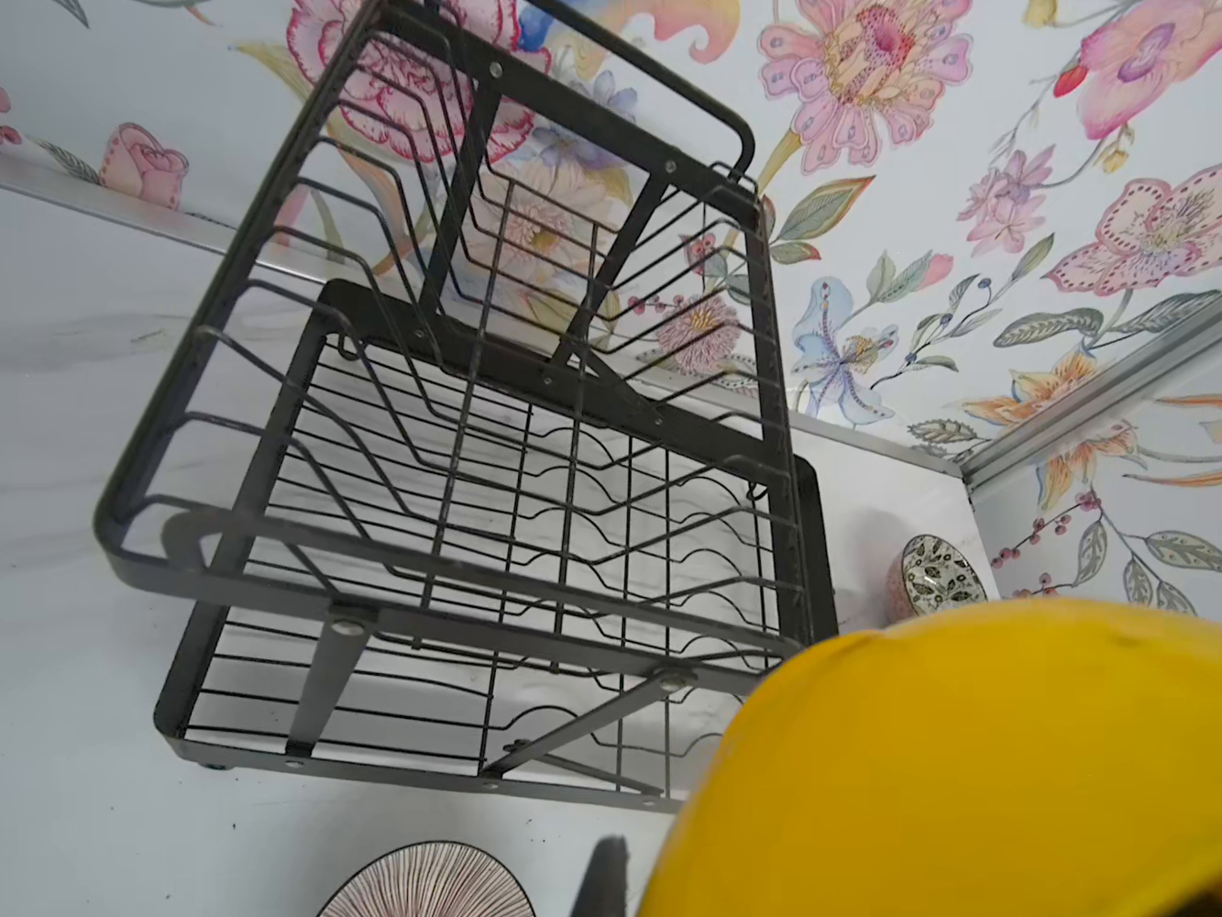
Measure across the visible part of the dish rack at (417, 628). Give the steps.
True size ≈ 21.9 cm
Edge pixels: (172, 361), (788, 420)
Apparent size = √((788 − 172)² + (420 − 361)²) = 619 px
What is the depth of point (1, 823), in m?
0.282
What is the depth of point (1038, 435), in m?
0.781
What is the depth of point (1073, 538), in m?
0.745
